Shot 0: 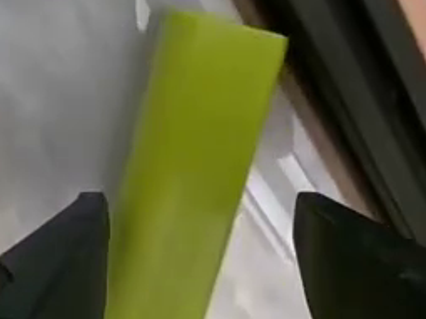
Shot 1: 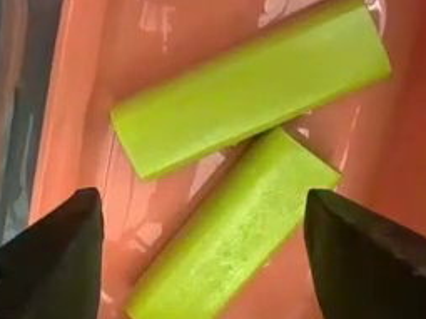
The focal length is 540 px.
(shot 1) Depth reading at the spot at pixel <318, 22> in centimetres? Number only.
15.2
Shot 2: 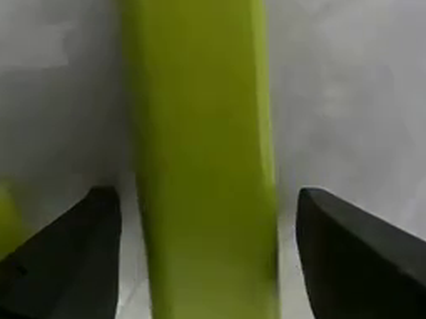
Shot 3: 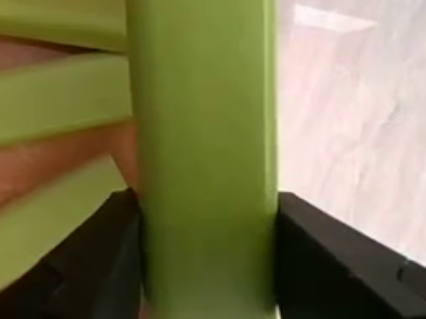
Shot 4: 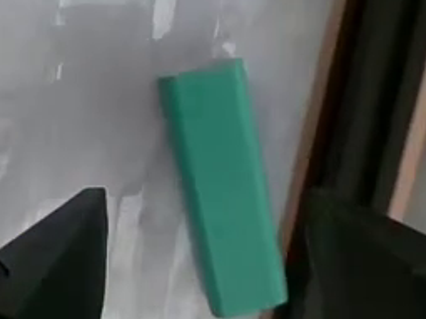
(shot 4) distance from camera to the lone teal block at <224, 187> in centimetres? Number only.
16.9
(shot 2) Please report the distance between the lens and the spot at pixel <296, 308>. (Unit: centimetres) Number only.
13.1
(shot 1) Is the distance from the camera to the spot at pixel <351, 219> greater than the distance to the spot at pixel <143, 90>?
No
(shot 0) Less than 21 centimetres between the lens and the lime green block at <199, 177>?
Yes
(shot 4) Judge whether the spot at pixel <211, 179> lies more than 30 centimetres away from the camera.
No
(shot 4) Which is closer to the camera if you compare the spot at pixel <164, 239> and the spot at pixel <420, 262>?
spot at pixel <420, 262>
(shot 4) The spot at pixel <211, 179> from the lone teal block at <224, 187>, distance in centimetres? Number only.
0.5
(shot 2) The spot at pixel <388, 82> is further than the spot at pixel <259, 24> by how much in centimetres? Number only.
2.6
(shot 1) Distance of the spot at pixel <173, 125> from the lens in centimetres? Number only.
15.7
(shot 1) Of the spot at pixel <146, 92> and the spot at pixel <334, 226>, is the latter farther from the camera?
No
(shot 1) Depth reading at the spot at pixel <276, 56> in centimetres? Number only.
15.3
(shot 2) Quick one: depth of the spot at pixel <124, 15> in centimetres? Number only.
9.0
